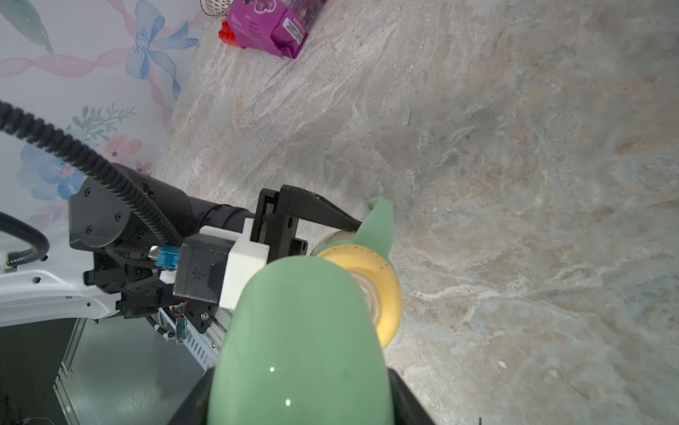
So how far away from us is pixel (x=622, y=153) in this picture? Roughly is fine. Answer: Approximately 31 cm.
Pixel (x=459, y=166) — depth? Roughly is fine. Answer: Roughly 37 cm from the viewpoint.
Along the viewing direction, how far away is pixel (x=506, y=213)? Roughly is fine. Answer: The depth is 34 cm.
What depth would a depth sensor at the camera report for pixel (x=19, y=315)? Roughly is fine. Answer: The camera is 29 cm from pixel (x=19, y=315).
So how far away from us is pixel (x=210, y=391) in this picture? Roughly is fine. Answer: 8 cm from the camera.
